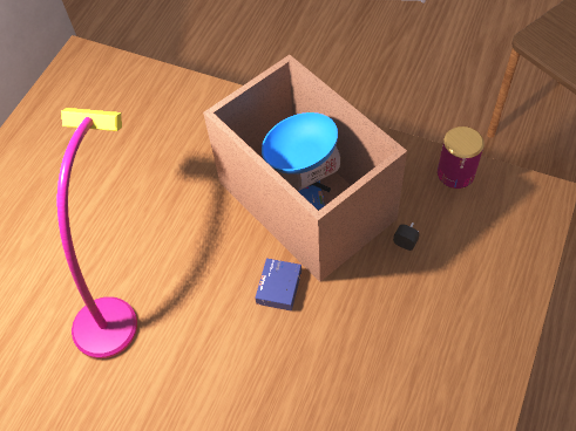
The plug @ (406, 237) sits one hundred thirty-two centimetres from the camera.
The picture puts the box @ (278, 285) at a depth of one hundred thirty centimetres.
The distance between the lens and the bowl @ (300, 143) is one hundred thirty-one centimetres.
